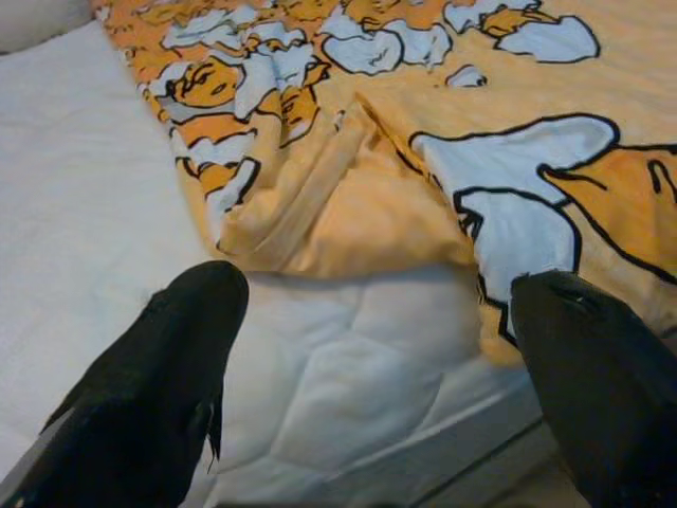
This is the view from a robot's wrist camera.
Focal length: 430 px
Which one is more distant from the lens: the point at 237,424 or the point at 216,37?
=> The point at 216,37
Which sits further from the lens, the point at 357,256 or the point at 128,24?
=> The point at 128,24
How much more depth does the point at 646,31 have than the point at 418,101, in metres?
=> Approximately 0.101 m
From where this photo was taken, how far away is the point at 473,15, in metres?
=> Approximately 0.604 m
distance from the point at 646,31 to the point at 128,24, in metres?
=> Approximately 0.933 m
